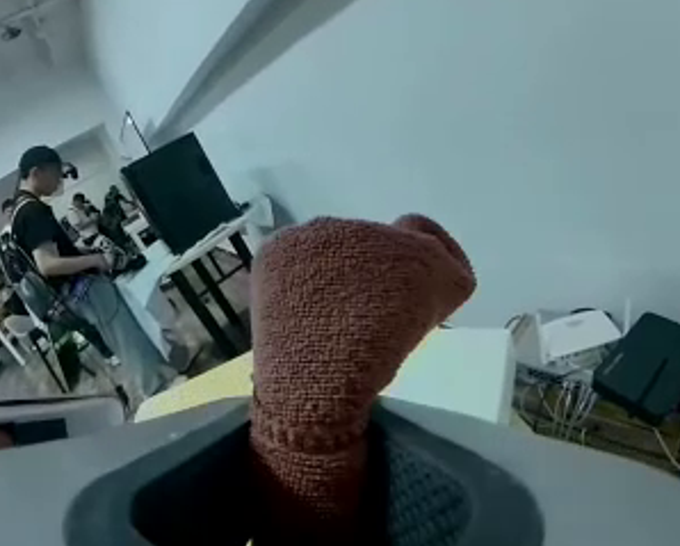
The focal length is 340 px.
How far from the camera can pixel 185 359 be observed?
6.774ft

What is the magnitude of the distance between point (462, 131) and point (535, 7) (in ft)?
1.165

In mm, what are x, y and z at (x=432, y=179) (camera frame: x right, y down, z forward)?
(285, -281, 1011)

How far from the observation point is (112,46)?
84.45 inches

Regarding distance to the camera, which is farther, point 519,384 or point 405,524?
point 519,384

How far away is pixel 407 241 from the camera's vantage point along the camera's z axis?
87mm

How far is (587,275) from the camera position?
79.9cm

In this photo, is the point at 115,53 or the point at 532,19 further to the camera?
the point at 115,53

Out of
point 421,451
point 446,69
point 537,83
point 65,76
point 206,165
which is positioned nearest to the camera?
point 421,451

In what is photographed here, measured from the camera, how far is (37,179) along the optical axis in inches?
50.80

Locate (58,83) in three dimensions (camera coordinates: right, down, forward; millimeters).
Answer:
(-3561, -2292, 3120)

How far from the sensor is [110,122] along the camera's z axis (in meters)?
3.688

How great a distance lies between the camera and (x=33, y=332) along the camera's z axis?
2.368 m

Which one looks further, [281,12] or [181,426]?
[281,12]

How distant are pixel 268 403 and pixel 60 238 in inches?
71.01

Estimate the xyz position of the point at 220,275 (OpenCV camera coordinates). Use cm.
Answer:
(-106.7, 3.5, 297.7)

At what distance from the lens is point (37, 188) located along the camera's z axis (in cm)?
130.6

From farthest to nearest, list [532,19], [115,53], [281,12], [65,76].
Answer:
[65,76]
[115,53]
[281,12]
[532,19]

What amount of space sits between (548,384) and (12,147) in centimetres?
533.2

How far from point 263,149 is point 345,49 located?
88.0 cm

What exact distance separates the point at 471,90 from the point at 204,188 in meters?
1.278

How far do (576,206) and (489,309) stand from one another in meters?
0.525

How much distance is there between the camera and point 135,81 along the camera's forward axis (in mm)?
2143
